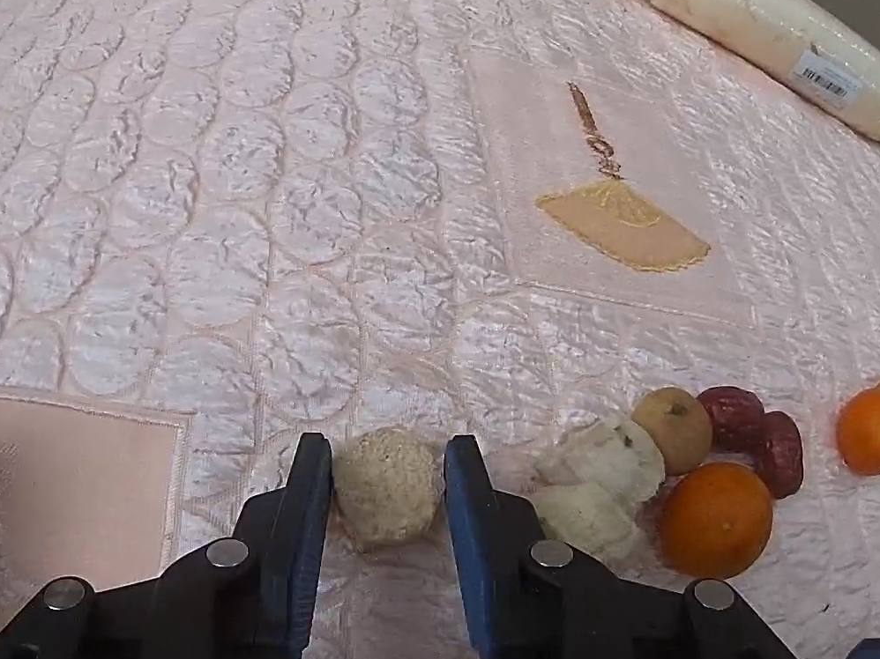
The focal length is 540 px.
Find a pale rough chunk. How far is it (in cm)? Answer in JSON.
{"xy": [389, 486], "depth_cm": 11.7}
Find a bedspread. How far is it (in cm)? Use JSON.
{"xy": [232, 160], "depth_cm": 17.6}
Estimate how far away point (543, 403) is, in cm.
14.8
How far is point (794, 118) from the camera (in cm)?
26.4
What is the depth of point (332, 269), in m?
0.160
